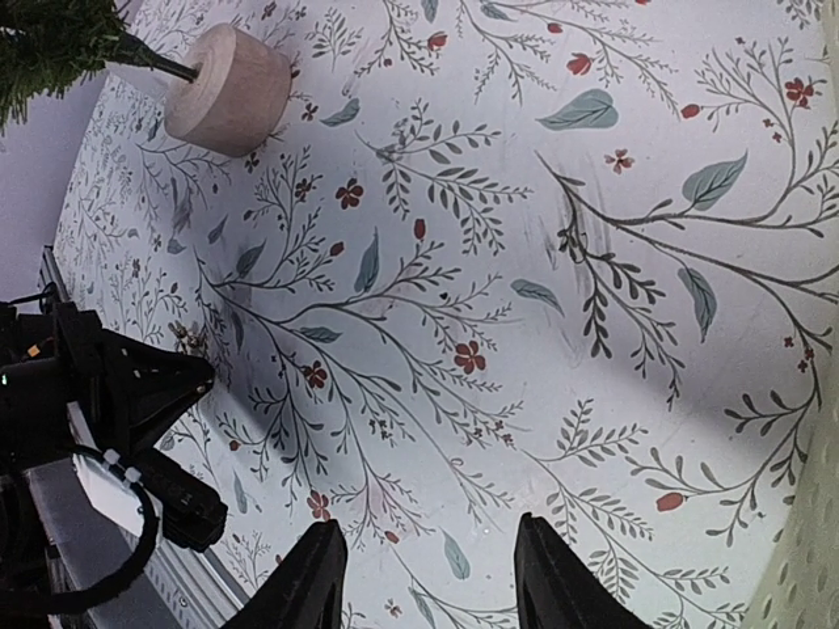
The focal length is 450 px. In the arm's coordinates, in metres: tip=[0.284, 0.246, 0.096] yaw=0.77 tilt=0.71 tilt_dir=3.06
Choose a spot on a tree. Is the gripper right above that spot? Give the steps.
Tree: pixel (76, 26)
Going straight down, the gripper lands at: (535, 453)
Error right in the picture ≈ -0.161 m
Error up in the picture ≈ 0.200 m
Picture right, in the arm's axes = (cos(yaw), sin(yaw)) = (cos(0.77), sin(0.77)) = (0.718, 0.696)
Picture up, in the arm's axes = (-sin(yaw), cos(yaw)) = (-0.696, 0.718)
Move = error right · picture right + error up · picture up = -0.161 · (0.718, 0.696) + 0.200 · (-0.696, 0.718) = (-0.255, 0.032) m
New position = tip + move = (0.284, 0.246) + (-0.255, 0.032) = (0.029, 0.278) m
Distance to move = √((-0.255)² + 0.032²) = 0.257 m
Lined up (within 0.02 m)? 0.257 ≥ 0.02, so no
